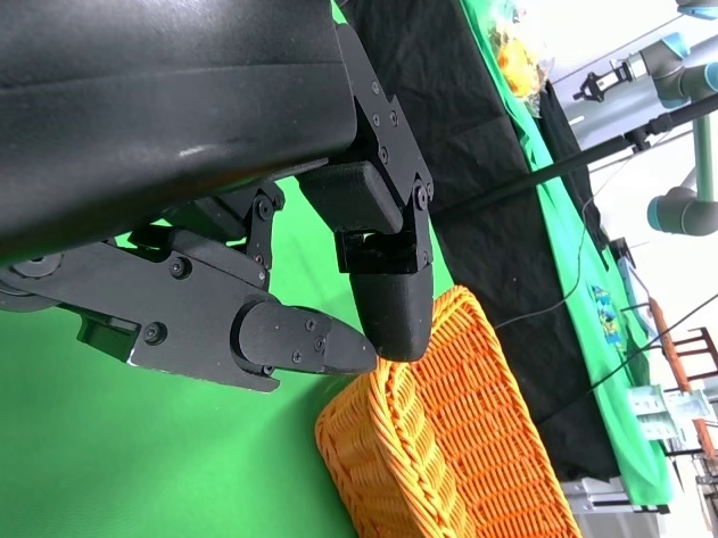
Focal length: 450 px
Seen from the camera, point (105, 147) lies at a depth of 52 millimeters.
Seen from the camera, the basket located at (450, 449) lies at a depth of 393 millimeters.
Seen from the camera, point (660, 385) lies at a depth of 816 millimeters.
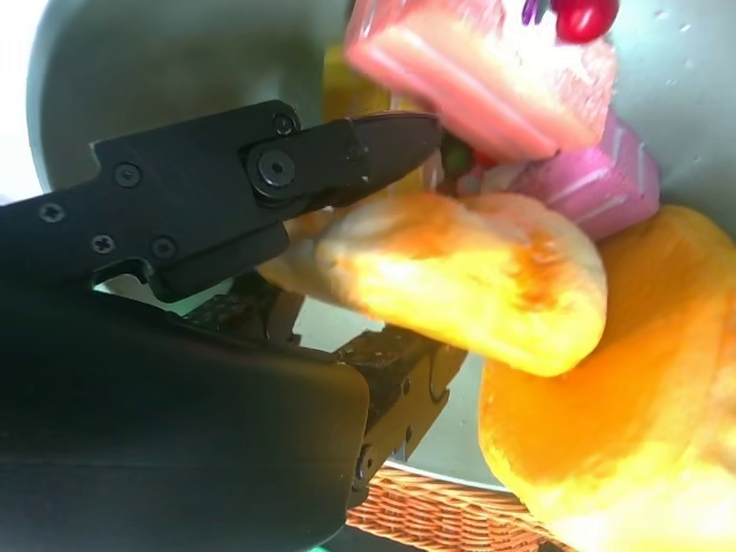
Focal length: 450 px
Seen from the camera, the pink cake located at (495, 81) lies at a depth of 114 millimeters.
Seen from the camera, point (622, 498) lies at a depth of 110 millimeters.
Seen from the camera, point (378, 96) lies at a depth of 126 millimeters.
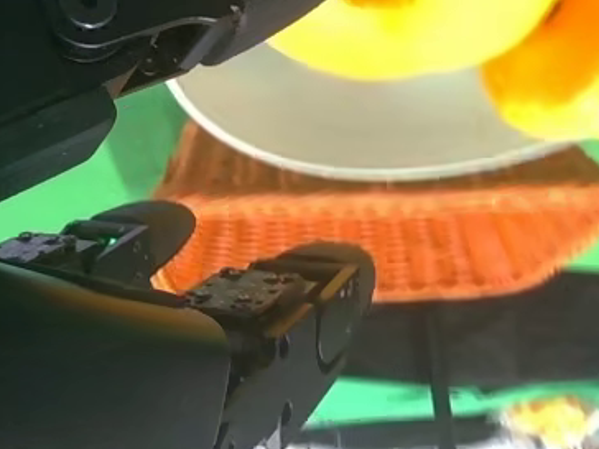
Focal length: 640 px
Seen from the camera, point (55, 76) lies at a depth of 73 millimeters.
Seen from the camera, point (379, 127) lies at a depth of 297 millimeters.
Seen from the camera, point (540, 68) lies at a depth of 240 millimeters.
